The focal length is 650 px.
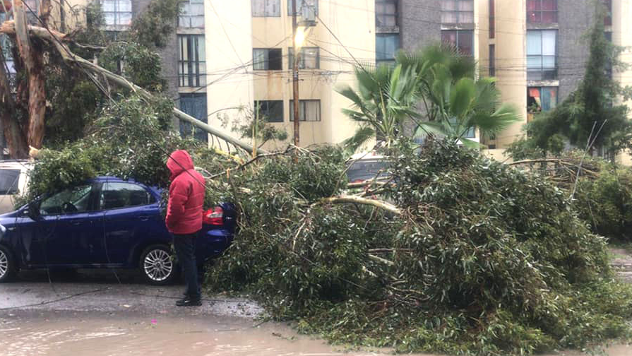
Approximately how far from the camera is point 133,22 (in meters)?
19.2

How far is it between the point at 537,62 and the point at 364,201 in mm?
31702

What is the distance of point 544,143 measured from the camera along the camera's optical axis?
1816 cm

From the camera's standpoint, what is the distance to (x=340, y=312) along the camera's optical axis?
6733 mm

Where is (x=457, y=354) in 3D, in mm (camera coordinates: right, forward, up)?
(1295, 5903, -1608)

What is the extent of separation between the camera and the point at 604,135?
1705 centimetres

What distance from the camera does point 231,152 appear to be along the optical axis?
41.1 ft

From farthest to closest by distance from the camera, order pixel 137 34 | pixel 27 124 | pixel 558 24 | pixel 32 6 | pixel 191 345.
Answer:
pixel 558 24 → pixel 32 6 → pixel 137 34 → pixel 27 124 → pixel 191 345

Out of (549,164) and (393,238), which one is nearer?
(393,238)

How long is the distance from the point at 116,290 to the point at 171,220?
1.91 meters

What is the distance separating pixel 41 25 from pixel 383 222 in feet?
33.2

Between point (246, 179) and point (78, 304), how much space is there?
272 centimetres

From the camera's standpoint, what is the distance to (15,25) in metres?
13.3

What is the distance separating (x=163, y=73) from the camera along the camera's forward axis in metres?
29.5

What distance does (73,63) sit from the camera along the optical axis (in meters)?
12.4

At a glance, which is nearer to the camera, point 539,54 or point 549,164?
point 549,164

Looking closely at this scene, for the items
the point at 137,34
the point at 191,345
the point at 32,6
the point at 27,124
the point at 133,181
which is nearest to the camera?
the point at 191,345

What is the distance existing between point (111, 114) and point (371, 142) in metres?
7.91

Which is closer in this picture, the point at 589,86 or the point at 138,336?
the point at 138,336

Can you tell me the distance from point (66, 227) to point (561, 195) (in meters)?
6.41

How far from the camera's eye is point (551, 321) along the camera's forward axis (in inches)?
234

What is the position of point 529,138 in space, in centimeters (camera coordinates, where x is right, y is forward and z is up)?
(629, 1913, 116)

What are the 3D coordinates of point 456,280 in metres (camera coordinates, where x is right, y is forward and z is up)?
(1.33, 6.11, -0.96)
